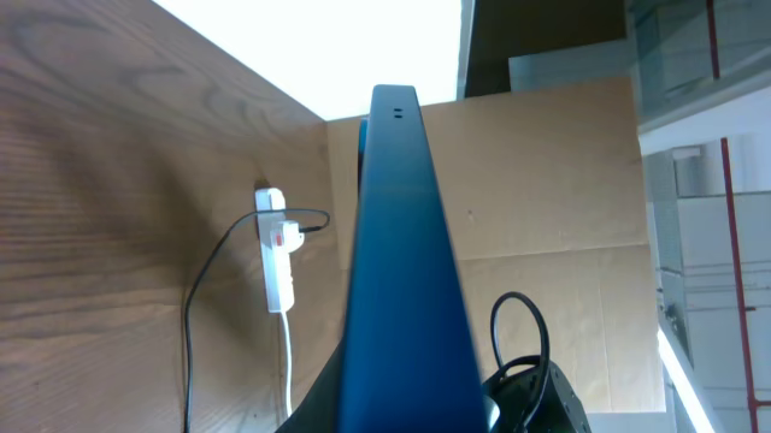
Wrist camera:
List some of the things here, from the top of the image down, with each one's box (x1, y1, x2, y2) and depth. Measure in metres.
1. brown cardboard sheet: [328, 78, 647, 267], 0.956 m
2. white power strip: [255, 188, 305, 417], 0.631 m
3. white power plug: [271, 220, 305, 253], 0.634 m
4. brown cardboard sheet: [459, 245, 664, 413], 0.957 m

